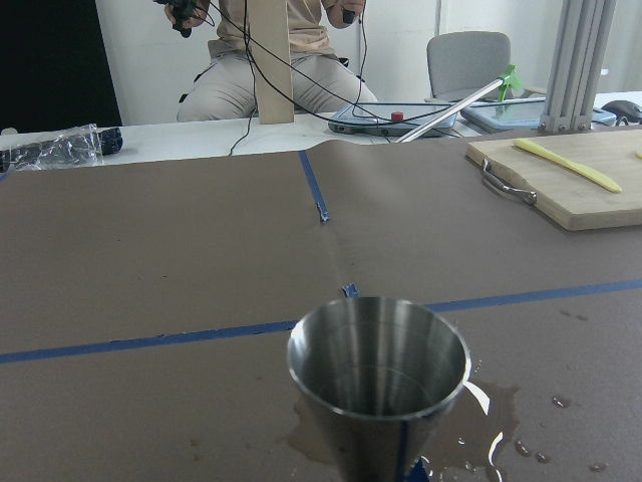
<question>I'd like the distance from the camera to the surface at (595, 302).</question>
<answer>The estimated depth of the surface at (595, 302) from the camera is 32.9cm.</answer>
<question>how far away is the surface at (204, 397) from the camera in this shot</question>
<answer>In this image, the depth of the surface at (204, 397) is roughly 26.6cm.</answer>
<question>Tell me the distance from the viewpoint to the surface at (233, 401).</question>
<answer>The distance between the lens and the surface at (233, 401) is 26.3cm.</answer>
<question>Is the surface at (499, 60) nearer the camera than the surface at (286, 171), or is it the reverse?</question>
<answer>The nearer to the camera, of the surface at (499, 60) and the surface at (286, 171), is the surface at (286, 171).</answer>
<question>Estimate the distance from the camera to the surface at (441, 387).</question>
<answer>The surface at (441, 387) sits 13.1cm from the camera.</answer>
<question>Camera-to-surface at (577, 249) range?</question>
<answer>Seen from the camera, the surface at (577, 249) lies at a depth of 39.4cm.</answer>
<question>Measure the straight-line distance from the surface at (595, 302) to the surface at (233, 401).</question>
<answer>The segment joining the surface at (595, 302) and the surface at (233, 401) has a length of 25.6cm.</answer>
<question>So how far is the surface at (577, 249) from the surface at (499, 60)?</question>
<answer>Measured point to point, the surface at (577, 249) and the surface at (499, 60) are 207.8cm apart.</answer>
